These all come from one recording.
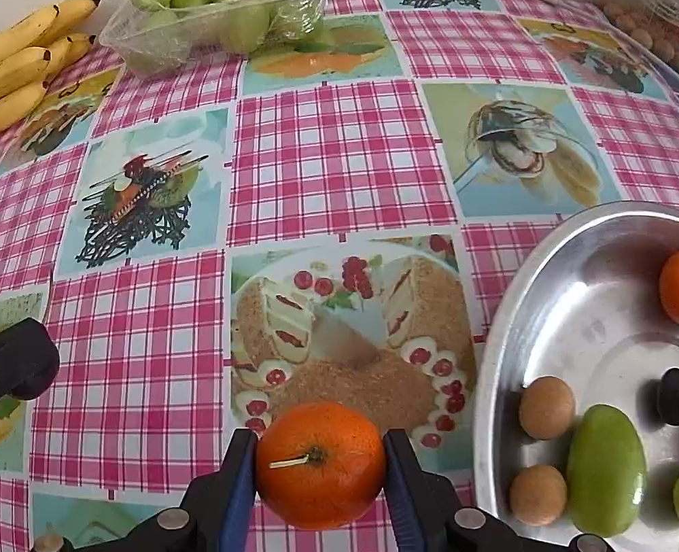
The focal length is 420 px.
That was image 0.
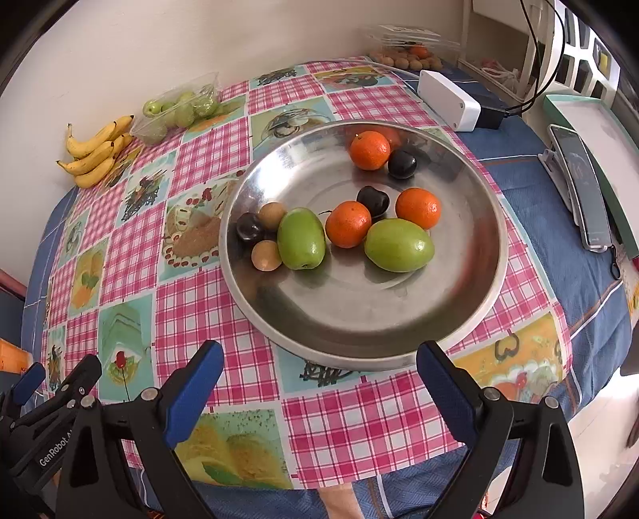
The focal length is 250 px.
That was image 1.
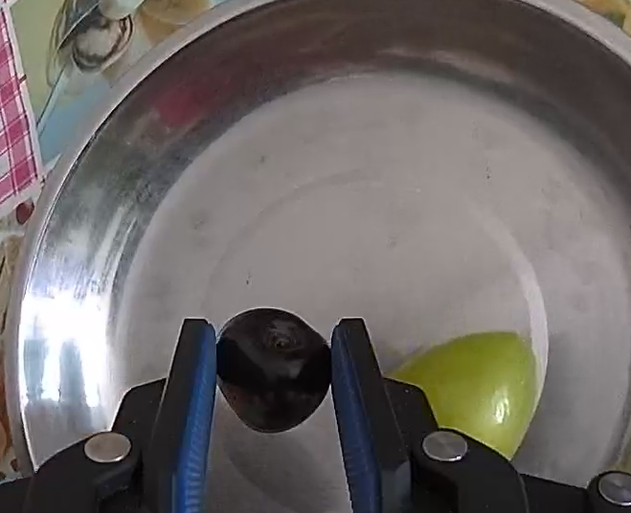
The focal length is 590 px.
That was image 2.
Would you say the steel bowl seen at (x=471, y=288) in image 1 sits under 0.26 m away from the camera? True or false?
true

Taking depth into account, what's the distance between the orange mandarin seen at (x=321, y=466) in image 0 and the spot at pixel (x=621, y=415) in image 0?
Estimated: 0.132 m.

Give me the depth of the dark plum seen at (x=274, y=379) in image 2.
About 0.121 m.

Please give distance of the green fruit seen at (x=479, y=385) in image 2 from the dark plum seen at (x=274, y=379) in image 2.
Somewhere around 0.052 m.

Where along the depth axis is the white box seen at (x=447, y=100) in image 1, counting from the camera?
0.222 m, roughly.

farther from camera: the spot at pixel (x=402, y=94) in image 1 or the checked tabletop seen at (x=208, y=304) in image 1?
The spot at pixel (x=402, y=94) in image 1, I'd say.

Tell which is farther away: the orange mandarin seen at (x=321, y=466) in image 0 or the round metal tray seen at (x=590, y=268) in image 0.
That's the round metal tray.

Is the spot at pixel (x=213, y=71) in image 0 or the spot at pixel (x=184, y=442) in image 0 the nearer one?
The spot at pixel (x=184, y=442) in image 0, I think.

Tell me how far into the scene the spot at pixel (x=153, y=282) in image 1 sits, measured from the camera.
Around 0.221 m.

